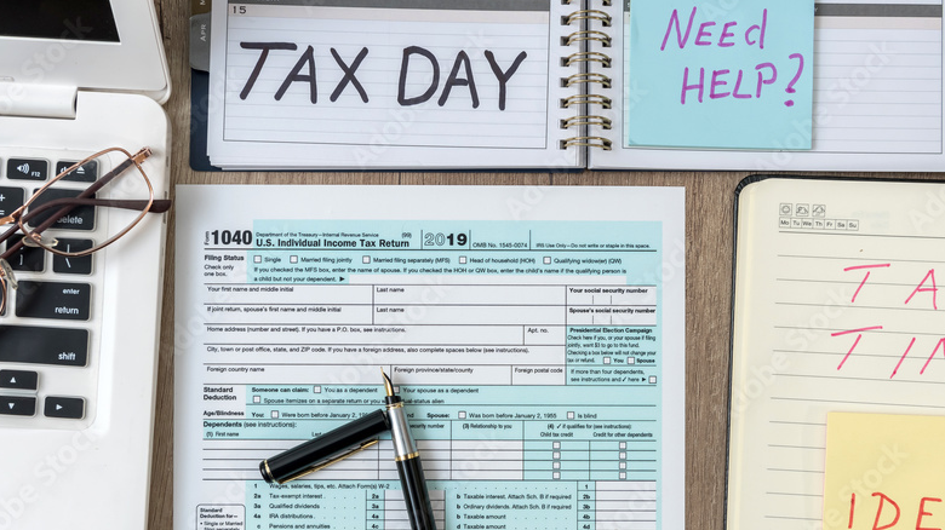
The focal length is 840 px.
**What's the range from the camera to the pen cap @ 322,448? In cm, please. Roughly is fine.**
34 centimetres

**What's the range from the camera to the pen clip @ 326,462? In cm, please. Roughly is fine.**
35 centimetres

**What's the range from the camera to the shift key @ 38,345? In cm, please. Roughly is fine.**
33 centimetres

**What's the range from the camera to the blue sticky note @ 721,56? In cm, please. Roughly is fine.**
35 centimetres

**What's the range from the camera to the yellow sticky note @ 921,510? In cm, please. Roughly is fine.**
35 centimetres

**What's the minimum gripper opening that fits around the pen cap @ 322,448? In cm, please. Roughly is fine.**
1 centimetre

